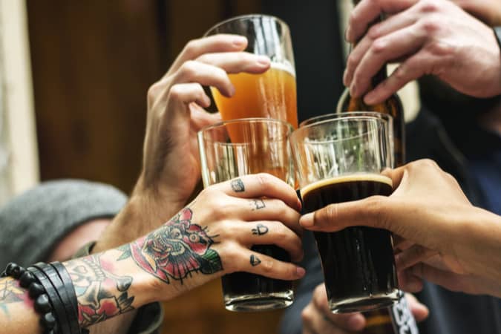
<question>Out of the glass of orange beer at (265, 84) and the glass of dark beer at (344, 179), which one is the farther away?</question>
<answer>the glass of orange beer</answer>
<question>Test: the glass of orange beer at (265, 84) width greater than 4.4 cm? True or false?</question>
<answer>true</answer>
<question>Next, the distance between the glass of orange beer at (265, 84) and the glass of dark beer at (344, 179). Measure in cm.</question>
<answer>16.4 cm</answer>
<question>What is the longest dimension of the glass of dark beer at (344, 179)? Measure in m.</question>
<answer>0.152 m</answer>
